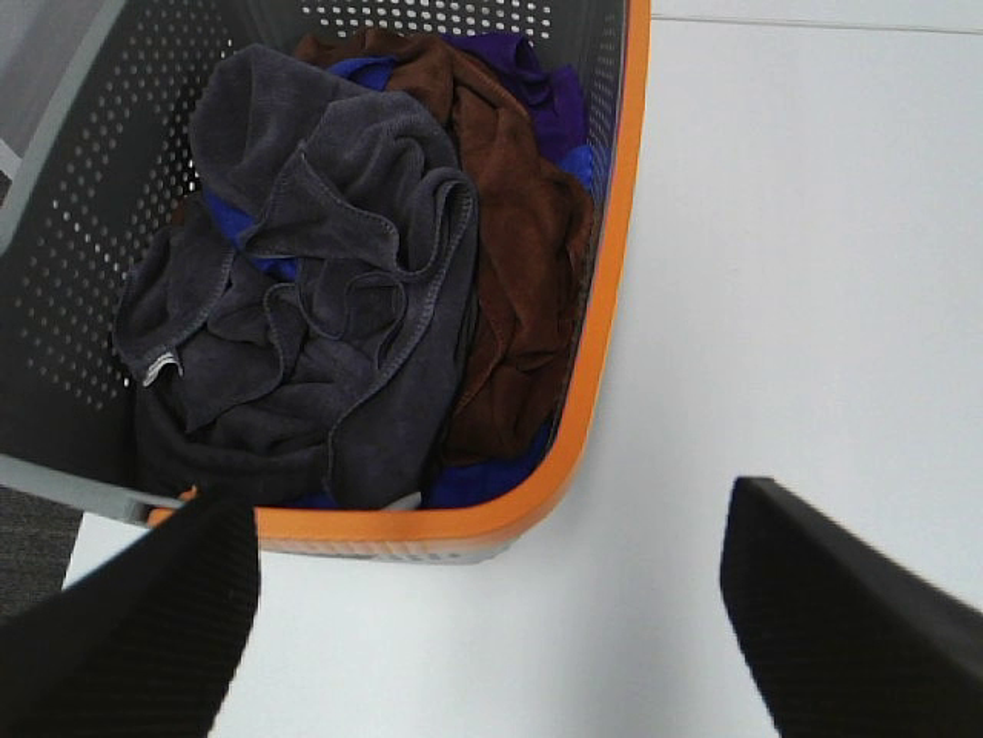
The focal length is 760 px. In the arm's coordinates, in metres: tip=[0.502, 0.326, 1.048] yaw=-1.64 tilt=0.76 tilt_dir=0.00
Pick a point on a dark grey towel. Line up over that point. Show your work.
Dark grey towel: at (304, 385)
Where the gripper would land: (505, 616)
Gap right in the picture ≈ -0.104 m
Gap up in the picture ≈ 0.109 m
Picture right, in the arm's axes = (cos(yaw), sin(yaw)) = (cos(-1.64), sin(-1.64)) = (-0.069, -0.998)
Picture up, in the arm's axes = (-sin(yaw), cos(yaw)) = (0.998, -0.069)
Move = gap right × picture right + gap up × picture up = -0.104 × (-0.069, -0.998) + 0.109 × (0.998, -0.069) = (0.116, 0.096) m
New position = tip + move = (0.502, 0.326) + (0.116, 0.096) = (0.618, 0.422) m
Length of the move = √(0.116² + 0.096²) = 0.151 m
Already lined up (within 0.02 m)? 0.151 ≥ 0.02, so no
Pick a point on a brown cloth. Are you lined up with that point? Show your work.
Brown cloth: at (538, 211)
Where the gripper would land: (505, 616)
Gap right in the picture ≈ 0.018 m
Gap up in the picture ≈ 0.205 m
Picture right, in the arm's axes = (cos(yaw), sin(yaw)) = (cos(-1.64), sin(-1.64)) = (-0.069, -0.998)
Picture up, in the arm's axes = (-sin(yaw), cos(yaw)) = (0.998, -0.069)
Move = gap right × picture right + gap up × picture up = 0.018 × (-0.069, -0.998) + 0.205 × (0.998, -0.069) = (0.203, -0.032) m
New position = tip + move = (0.502, 0.326) + (0.203, -0.032) = (0.705, 0.294) m
Length of the move = √(0.203² + (-0.032)²) = 0.206 m
Lined up (within 0.02 m)? 0.206 ≥ 0.02, so no
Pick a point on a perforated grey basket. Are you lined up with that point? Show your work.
Perforated grey basket: at (108, 169)
Where the gripper would land: (505, 616)
Gap right in the picture ≈ -0.206 m
Gap up in the picture ≈ 0.211 m
Picture right, in the arm's axes = (cos(yaw), sin(yaw)) = (cos(-1.64), sin(-1.64)) = (-0.069, -0.998)
Picture up, in the arm's axes = (-sin(yaw), cos(yaw)) = (0.998, -0.069)
Move = gap right × picture right + gap up × picture up = -0.206 × (-0.069, -0.998) + 0.211 × (0.998, -0.069) = (0.225, 0.191) m
New position = tip + move = (0.502, 0.326) + (0.225, 0.191) = (0.727, 0.517) m
Length of the move = √(0.225² + 0.191²) = 0.295 m
Lined up (within 0.02 m)? 0.295 ≥ 0.02, so no
